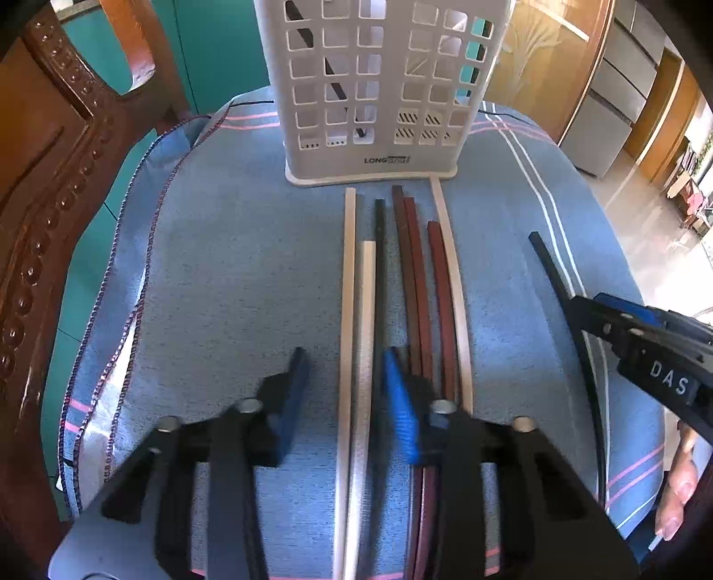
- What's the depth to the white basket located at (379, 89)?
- The white basket located at (379, 89) has a depth from the camera of 12.8 cm.
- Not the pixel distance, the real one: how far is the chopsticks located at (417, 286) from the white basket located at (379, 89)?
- The segment joining the chopsticks located at (417, 286) and the white basket located at (379, 89) has a length of 11.7 cm.
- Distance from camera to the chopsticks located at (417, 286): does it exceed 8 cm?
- Yes
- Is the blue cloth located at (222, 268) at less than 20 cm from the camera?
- Yes
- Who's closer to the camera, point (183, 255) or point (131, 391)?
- Comparing point (183, 255) and point (131, 391), the smaller distance from the camera belongs to point (131, 391).
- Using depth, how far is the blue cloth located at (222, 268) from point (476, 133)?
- A string stretched from the blue cloth located at (222, 268) to point (476, 133) would measure 25.6 cm.
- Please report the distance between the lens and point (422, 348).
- From the lens, point (422, 348) is about 13.0 cm away.
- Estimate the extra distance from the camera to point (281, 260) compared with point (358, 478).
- The depth of point (281, 260) exceeds that of point (358, 478) by 5.3 cm.
